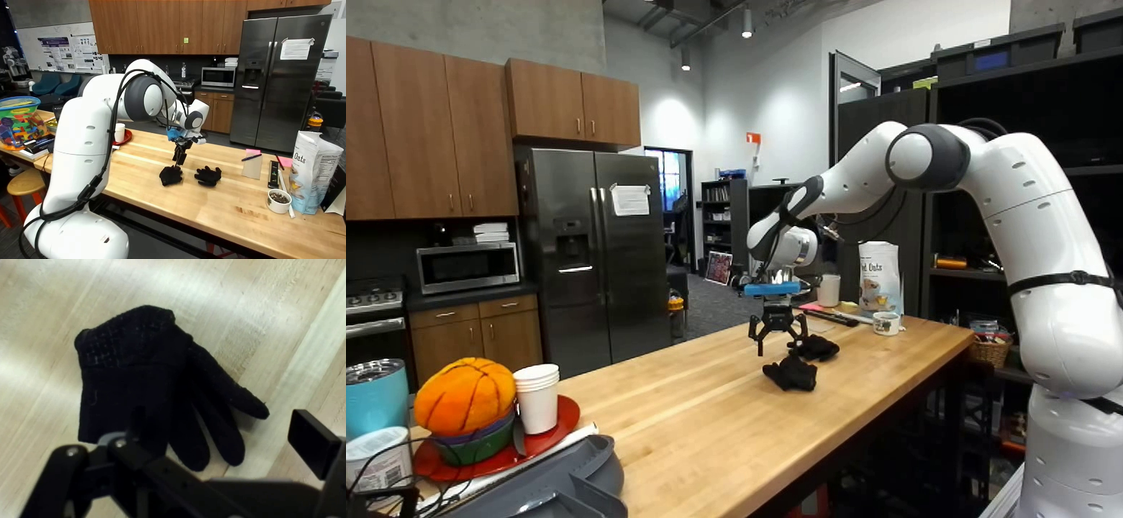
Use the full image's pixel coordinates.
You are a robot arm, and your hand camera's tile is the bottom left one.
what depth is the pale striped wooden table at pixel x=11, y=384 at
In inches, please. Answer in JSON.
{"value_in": 8.7}
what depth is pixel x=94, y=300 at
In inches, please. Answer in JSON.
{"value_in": 8.8}
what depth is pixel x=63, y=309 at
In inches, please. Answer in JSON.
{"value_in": 8.8}
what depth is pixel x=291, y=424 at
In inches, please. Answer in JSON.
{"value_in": 6.3}
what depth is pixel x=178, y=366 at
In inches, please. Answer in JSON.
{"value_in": 6.1}
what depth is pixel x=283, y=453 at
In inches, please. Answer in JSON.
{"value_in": 7.9}
